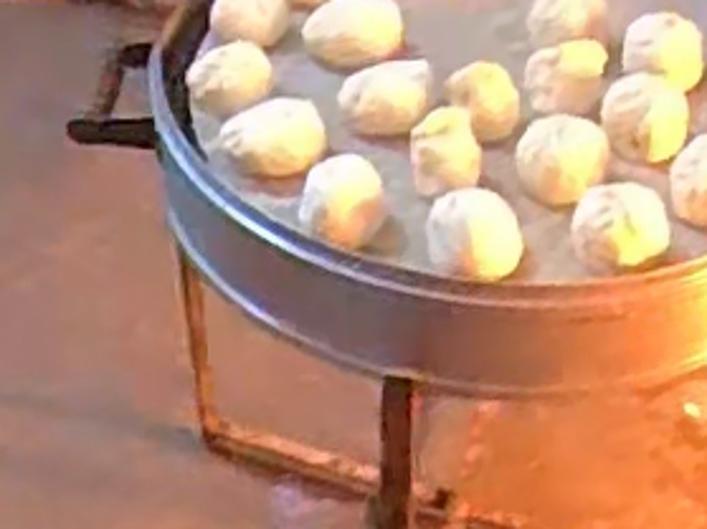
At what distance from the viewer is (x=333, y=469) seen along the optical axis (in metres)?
1.567

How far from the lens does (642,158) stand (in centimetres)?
110.0

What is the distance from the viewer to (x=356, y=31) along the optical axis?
4.040ft

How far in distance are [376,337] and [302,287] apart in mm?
65

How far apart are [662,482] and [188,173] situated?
0.844 metres

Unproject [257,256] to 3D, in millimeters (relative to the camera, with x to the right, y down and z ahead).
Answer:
(-70, -6, 1057)

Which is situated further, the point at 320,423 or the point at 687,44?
the point at 320,423

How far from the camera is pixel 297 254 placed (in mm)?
1019

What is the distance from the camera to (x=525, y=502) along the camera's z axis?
1674mm

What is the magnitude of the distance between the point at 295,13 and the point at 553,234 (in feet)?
1.175

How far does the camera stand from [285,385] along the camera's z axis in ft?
5.071

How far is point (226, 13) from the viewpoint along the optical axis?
1233 millimetres

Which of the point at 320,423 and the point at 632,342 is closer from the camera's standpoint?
the point at 632,342

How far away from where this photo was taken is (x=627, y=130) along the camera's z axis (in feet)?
3.605

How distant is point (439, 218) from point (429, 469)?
2.237ft

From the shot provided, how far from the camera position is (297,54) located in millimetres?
1220

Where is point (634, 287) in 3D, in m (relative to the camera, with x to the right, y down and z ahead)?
(0.195, 0.016, 0.979)

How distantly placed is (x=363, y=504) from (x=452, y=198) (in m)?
0.622

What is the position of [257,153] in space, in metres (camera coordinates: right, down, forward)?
(-0.073, -0.085, 1.094)

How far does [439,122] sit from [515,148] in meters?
0.066

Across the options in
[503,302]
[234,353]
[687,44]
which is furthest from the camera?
[234,353]

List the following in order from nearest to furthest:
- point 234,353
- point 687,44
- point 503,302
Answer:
1. point 503,302
2. point 687,44
3. point 234,353

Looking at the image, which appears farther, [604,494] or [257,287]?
[604,494]
